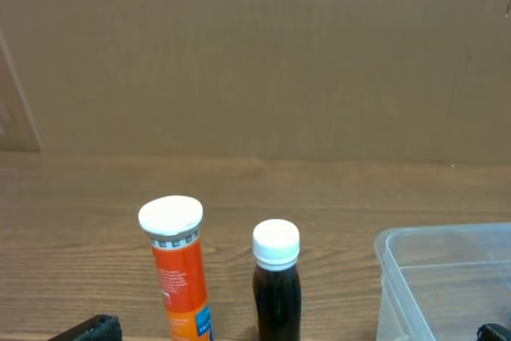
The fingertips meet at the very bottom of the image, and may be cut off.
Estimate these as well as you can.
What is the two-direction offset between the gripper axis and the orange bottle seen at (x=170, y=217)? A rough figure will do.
left 7 cm; down 2 cm
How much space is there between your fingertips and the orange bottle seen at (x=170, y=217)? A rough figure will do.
~13 cm
